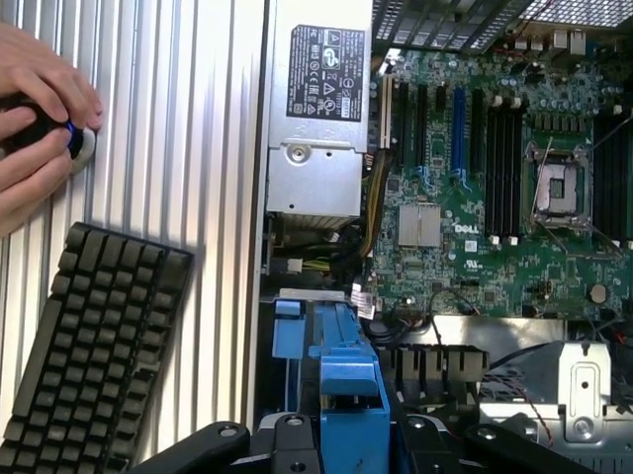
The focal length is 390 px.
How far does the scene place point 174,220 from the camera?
41.8cm

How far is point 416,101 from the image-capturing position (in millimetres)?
413

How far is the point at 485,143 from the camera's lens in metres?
0.416

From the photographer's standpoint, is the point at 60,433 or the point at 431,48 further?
the point at 431,48

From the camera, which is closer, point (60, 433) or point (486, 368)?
point (486, 368)

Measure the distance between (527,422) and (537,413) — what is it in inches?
1.55

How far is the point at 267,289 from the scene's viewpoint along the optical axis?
27.8cm

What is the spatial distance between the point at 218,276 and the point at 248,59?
24.2 cm

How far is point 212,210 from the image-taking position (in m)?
0.421

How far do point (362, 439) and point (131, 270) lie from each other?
33.3cm

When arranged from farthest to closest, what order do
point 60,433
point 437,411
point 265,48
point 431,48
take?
point 431,48
point 60,433
point 437,411
point 265,48

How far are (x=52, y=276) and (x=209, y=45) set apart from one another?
298 millimetres

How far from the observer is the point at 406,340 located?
40.5cm

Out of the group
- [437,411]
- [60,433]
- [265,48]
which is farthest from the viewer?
[60,433]

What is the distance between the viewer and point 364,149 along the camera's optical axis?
0.259 metres

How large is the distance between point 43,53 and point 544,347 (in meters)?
0.556

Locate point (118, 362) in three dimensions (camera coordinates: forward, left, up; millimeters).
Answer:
(370, 189, -116)

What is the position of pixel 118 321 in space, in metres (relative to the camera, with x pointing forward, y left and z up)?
(0.372, 0.190, -0.077)

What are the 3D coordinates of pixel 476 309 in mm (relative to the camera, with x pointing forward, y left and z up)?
(398, -165, -70)

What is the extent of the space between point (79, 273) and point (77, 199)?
0.085m

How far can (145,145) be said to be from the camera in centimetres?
41.8

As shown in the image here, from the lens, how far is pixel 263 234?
0.273 metres

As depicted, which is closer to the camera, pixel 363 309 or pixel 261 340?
pixel 261 340
